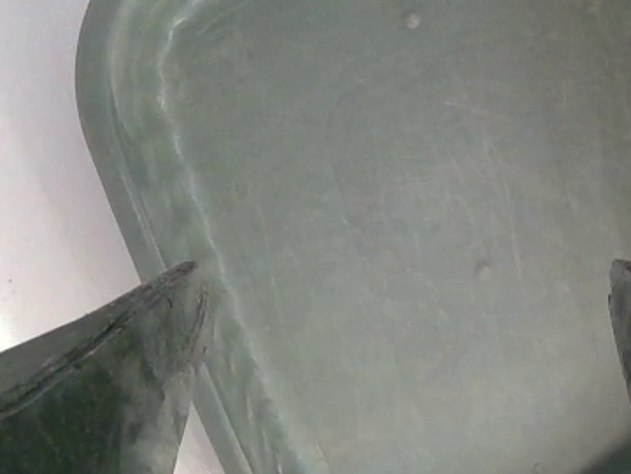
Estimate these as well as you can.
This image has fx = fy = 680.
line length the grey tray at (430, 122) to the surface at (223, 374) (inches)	5.2
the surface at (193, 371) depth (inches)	5.8
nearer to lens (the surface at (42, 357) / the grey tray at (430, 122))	surface at (42, 357)
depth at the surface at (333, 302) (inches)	11.8
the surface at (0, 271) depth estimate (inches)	10.6
